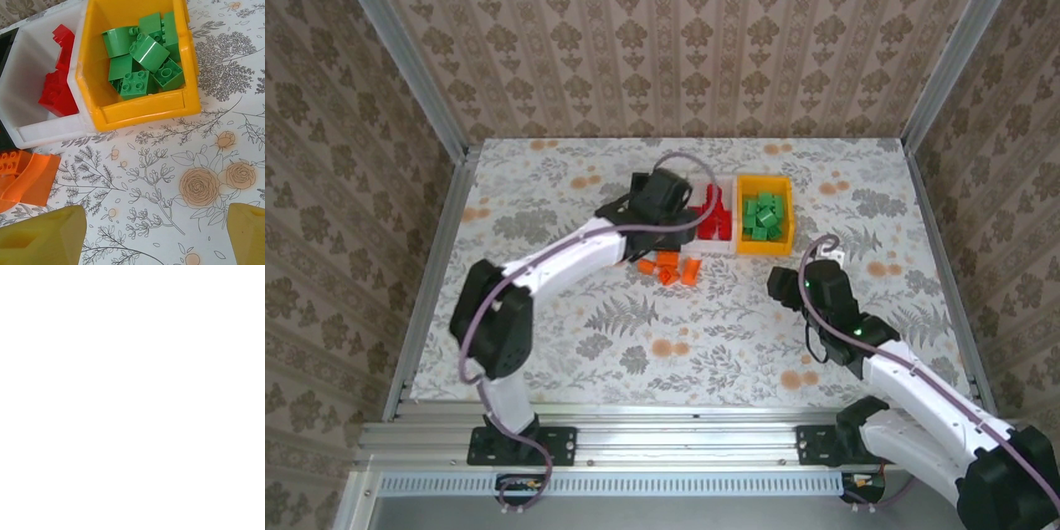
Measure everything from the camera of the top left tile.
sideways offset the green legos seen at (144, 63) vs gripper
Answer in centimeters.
1.1 centimeters to the left
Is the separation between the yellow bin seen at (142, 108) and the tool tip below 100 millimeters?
No
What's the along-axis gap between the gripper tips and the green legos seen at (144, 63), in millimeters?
~199 millimeters
